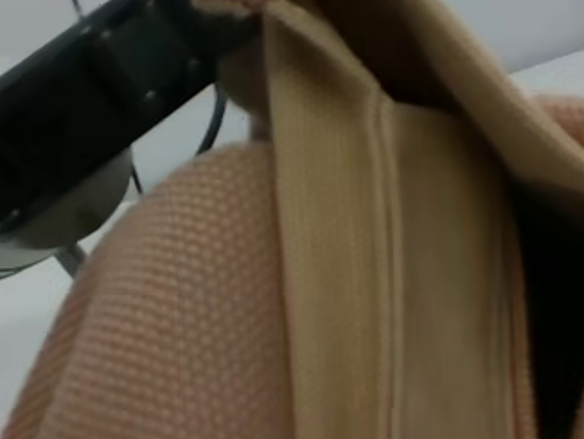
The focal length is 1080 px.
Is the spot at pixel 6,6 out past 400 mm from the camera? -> yes
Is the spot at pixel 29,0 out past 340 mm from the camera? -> yes
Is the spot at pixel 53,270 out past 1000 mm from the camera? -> no
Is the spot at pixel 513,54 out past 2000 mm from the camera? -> no
